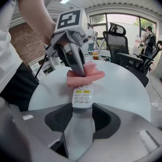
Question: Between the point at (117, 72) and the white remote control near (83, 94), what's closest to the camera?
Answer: white remote control near (83, 94)

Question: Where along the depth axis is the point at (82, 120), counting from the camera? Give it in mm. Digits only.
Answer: 91

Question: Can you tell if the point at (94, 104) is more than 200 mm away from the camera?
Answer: no

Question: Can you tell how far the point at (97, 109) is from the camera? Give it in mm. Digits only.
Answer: 80

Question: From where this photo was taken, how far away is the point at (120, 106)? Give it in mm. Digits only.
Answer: 93

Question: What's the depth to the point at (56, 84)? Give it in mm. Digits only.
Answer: 200

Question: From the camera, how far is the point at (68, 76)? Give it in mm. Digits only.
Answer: 142

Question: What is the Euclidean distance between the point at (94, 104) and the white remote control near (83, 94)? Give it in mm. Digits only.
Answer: 37

